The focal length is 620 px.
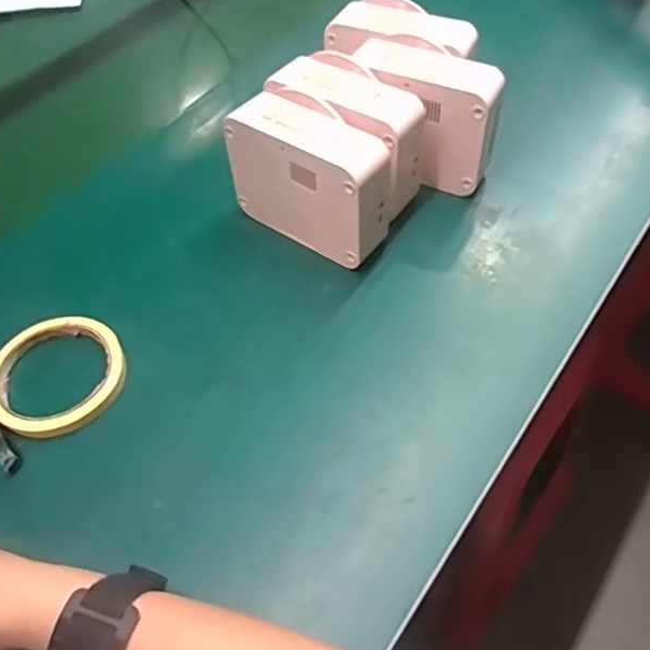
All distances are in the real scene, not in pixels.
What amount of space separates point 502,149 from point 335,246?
0.623 meters

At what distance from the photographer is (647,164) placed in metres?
0.848

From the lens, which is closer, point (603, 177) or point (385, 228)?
point (385, 228)

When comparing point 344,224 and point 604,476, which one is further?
point 604,476

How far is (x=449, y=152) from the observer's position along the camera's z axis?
0.502 m

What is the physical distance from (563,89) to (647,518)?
727mm

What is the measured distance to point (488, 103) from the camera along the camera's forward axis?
0.459 m

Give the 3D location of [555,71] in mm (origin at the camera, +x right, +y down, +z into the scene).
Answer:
(335, -367, 892)

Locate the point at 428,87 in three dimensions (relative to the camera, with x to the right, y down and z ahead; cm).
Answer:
(7.9, -18.1, 47.1)

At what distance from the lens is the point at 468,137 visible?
1.589 feet

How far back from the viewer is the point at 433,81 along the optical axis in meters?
0.470

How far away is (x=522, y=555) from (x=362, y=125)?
75.3 centimetres

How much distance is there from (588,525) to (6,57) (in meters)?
1.090

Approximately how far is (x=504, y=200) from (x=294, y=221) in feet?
2.001

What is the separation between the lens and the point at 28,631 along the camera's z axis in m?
0.279

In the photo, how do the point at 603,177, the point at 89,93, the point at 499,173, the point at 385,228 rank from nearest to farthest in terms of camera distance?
the point at 385,228, the point at 89,93, the point at 603,177, the point at 499,173

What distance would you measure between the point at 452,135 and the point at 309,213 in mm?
134

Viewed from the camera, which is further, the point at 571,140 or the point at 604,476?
the point at 604,476

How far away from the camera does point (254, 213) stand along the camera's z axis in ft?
1.687

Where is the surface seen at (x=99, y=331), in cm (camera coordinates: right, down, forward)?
(-16.1, 0.5, 44.4)

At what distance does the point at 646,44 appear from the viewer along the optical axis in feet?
2.633

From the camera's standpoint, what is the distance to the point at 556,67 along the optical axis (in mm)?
890

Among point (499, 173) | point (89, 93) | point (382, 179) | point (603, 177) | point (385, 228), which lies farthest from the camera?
point (499, 173)
